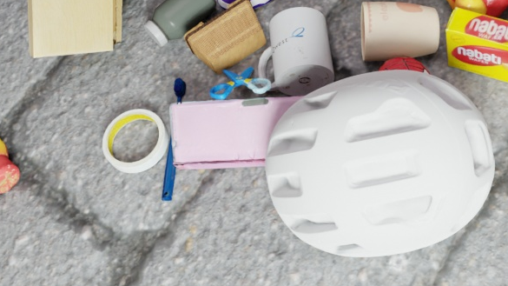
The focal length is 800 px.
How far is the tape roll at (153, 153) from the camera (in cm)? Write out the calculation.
Edges: (101, 141), (168, 141)
True size across the line of sight ≈ 9.7 cm
Size in pixels = 168 - 101 = 67 px
Distance from the camera = focal length × true size / size in pixels = 800 × 9.7 / 67 = 115.8 cm
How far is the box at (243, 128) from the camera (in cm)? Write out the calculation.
Edges: (170, 106), (302, 97)
True size across the line of sight ≈ 18.0 cm
Size in pixels = √((302 - 170)² + (106 - 97)²) = 132 px
Distance from the camera = focal length × true size / size in pixels = 800 × 18.0 / 132 = 109.1 cm
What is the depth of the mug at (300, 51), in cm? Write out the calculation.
Edges: (295, 7), (295, 96)
True size across the line of sight ≈ 12.7 cm
Size in pixels = 96 - 7 = 89 px
Distance from the camera = focal length × true size / size in pixels = 800 × 12.7 / 89 = 114.2 cm
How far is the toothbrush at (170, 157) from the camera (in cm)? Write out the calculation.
Edges: (181, 77), (167, 201)
True size across the line of sight ≈ 17.7 cm
Size in pixels = √((181 - 167)² + (201 - 77)²) = 125 px
Distance from the camera = focal length × true size / size in pixels = 800 × 17.7 / 125 = 113.3 cm
